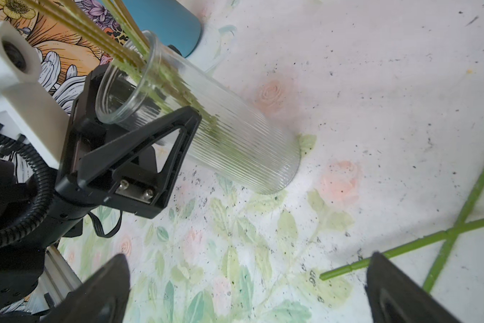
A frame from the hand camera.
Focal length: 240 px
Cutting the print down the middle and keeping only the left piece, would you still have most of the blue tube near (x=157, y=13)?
Yes.
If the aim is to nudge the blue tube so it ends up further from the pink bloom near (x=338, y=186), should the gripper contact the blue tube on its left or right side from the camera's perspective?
Right.
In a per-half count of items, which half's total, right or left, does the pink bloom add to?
Right.
